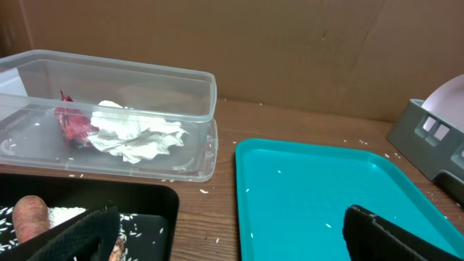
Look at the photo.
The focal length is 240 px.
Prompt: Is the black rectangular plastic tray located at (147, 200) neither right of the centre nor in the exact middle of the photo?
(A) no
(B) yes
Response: (B)

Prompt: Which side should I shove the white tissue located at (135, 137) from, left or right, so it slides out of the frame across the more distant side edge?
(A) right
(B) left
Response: (B)

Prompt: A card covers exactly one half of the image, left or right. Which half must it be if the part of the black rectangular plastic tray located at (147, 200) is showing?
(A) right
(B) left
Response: (A)

